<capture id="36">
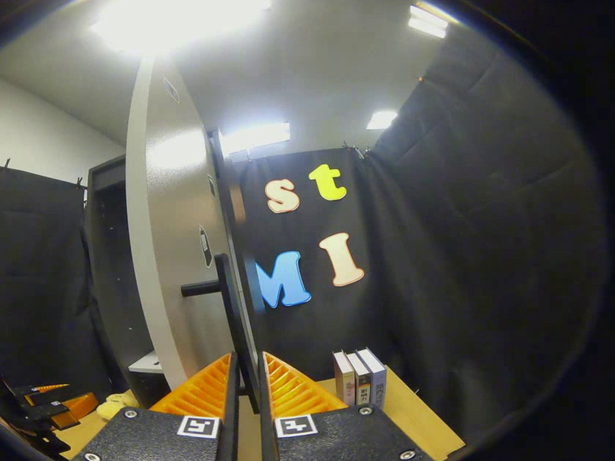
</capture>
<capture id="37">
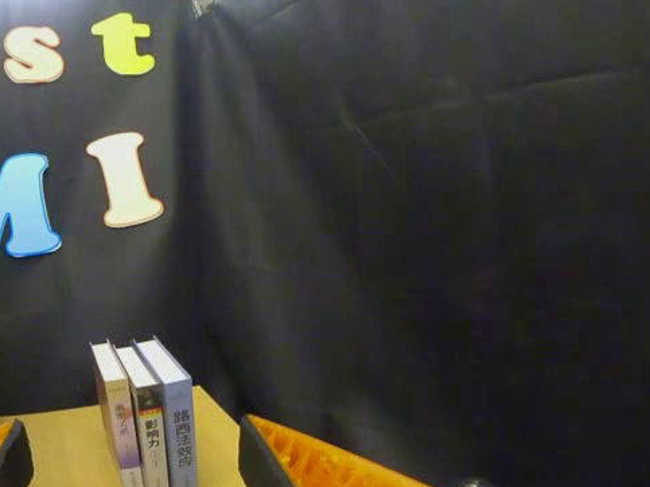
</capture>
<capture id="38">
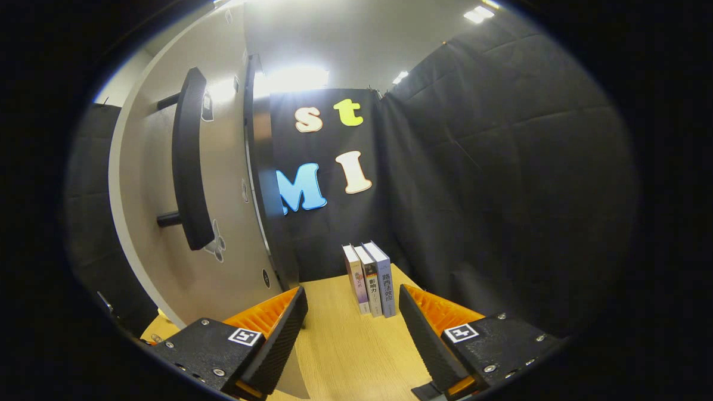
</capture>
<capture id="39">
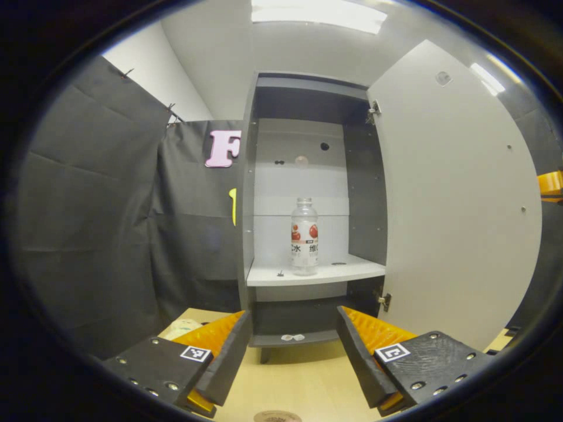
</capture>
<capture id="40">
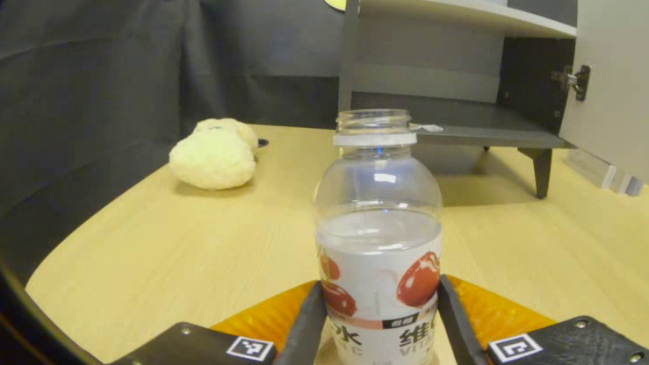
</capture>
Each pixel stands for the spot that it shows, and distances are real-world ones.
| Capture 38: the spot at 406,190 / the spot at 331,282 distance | 29.0 inches |
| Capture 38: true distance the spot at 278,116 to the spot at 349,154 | 23.4 inches |
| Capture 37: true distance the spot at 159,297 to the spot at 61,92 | 29.8 inches |
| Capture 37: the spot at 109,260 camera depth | 41.5 inches |
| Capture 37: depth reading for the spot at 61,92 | 40.0 inches |
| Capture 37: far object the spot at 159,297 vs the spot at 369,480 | The spot at 159,297 |
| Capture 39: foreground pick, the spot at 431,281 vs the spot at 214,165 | The spot at 431,281 |
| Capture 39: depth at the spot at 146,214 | 36.4 inches |
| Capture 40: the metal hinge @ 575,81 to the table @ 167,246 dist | 25.2 inches |
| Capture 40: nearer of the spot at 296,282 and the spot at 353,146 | The spot at 353,146 |
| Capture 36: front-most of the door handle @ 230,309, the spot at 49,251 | The door handle @ 230,309 |
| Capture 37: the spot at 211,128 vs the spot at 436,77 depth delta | 18.7 inches |
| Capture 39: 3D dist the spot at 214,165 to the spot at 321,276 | 43.4 inches |
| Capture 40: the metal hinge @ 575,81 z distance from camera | 10.4 inches |
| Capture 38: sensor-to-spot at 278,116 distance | 44.9 inches |
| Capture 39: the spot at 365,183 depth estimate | 22.0 inches |
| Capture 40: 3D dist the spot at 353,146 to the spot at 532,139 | 13.6 inches |
